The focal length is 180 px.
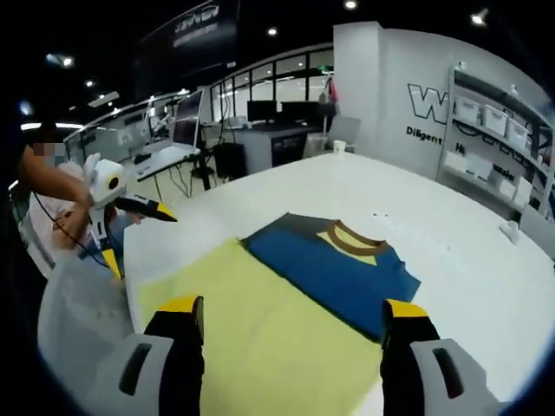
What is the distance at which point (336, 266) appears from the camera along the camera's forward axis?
0.31m

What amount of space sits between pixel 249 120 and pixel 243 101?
283.2 centimetres

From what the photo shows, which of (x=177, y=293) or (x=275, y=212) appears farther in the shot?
(x=275, y=212)

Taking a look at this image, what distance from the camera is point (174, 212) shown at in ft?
1.57

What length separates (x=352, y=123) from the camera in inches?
77.56

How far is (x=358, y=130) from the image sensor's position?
1916 mm

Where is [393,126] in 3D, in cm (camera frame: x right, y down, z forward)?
(143.5, -122.3, 198.2)

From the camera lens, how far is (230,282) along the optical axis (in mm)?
285

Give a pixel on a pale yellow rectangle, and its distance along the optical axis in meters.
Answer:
(260, 338), 0.206 meters

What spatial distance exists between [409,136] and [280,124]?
6.126 ft

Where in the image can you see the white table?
(451,286)

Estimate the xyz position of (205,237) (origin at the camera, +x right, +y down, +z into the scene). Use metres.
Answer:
(-0.188, 0.047, 0.387)

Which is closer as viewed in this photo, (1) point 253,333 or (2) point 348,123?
(1) point 253,333

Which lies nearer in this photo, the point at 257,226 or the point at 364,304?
the point at 364,304

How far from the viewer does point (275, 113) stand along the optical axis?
8.775ft

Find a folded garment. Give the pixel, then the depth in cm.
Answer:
(334, 264), 31.1 cm

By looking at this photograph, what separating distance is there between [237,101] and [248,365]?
5971mm

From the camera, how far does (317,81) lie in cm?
287.0

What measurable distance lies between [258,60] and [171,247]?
494.6cm

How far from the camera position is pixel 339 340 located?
0.654 feet
